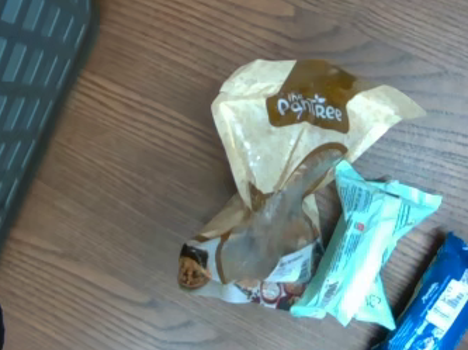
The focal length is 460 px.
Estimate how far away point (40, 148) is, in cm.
39.7
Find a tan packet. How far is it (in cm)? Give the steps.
Position in the image: (301, 117)
Edges: (193, 291), (342, 70)
Apparent span = √((342 − 193)² + (291 − 70)²) = 267 px
Actual span ≈ 18.7 cm
Distance = focal length × actual span ÷ apparent span = 460 × 18.7 ÷ 267 = 32.2 cm
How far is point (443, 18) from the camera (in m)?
0.364
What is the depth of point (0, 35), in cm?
26.6
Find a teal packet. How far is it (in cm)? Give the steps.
Position in the image: (385, 205)
Edges: (339, 319), (389, 182)
Apparent span = √((389 − 339)² + (319 − 182)²) = 146 px
Actual span ≈ 11.1 cm
Distance = focal length × actual span ÷ apparent span = 460 × 11.1 ÷ 146 = 35.0 cm
